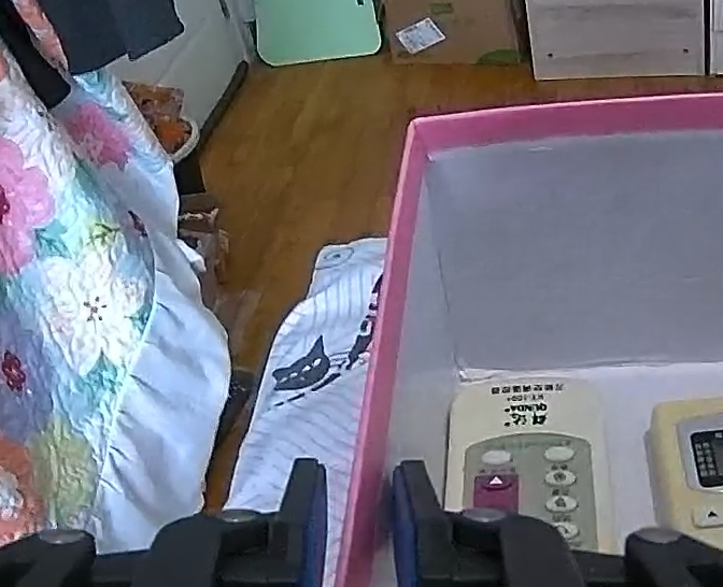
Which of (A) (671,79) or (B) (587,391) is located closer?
(B) (587,391)

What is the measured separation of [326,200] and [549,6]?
0.761 metres

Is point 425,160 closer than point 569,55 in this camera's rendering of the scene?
Yes

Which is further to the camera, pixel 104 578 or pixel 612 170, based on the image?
pixel 612 170

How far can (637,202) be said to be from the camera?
0.771 feet

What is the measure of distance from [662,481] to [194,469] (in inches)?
38.94

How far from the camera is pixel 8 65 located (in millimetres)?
882

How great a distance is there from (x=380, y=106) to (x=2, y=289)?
1.380 meters

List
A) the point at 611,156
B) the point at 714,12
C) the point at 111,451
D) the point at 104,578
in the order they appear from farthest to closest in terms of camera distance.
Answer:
the point at 714,12, the point at 111,451, the point at 611,156, the point at 104,578

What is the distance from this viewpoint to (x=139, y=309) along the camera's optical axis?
1.047 m

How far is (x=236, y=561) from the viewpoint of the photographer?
0.308ft

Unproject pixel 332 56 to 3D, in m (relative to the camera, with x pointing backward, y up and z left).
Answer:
(-2.402, 0.739, 0.087)

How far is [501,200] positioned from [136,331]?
879 millimetres

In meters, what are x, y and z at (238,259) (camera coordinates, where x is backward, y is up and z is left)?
(-1.687, 0.073, 0.263)

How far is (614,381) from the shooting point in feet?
0.911

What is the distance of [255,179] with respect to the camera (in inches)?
75.94

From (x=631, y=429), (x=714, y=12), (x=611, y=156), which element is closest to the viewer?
(x=611, y=156)

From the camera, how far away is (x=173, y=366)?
1.104m

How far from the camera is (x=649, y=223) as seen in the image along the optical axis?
239 millimetres

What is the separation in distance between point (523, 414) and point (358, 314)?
0.097 metres

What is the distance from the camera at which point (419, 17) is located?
2118mm

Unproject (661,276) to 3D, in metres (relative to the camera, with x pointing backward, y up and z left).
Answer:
(-0.252, 0.006, -0.100)

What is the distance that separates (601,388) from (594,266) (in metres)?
0.050
